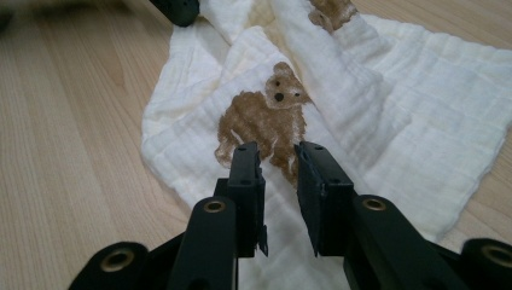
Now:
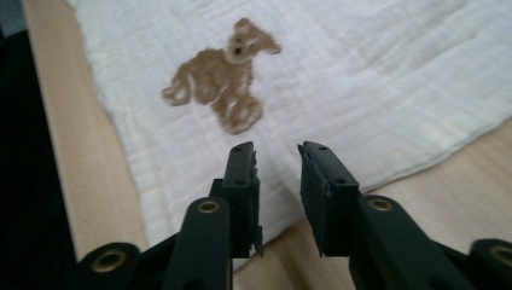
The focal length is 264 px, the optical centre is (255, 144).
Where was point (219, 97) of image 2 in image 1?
moved
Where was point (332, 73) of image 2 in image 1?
hidden
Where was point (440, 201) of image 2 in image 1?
out of view
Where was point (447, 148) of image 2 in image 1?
hidden
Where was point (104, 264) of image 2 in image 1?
on the gripper
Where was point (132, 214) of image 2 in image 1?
out of view
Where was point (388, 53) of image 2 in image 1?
hidden
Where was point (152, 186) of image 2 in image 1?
out of view
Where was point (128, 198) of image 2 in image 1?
out of view
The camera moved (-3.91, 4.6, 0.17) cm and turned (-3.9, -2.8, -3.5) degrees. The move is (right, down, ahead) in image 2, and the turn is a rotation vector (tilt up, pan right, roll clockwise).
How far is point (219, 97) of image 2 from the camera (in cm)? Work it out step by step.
Match in image 1: it moved, so can't triangulate
Estimated depth ≈ 14.7 cm
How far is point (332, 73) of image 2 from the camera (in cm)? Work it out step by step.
Match in image 1: hidden, so can't triangulate
Estimated depth ≈ 14.7 cm
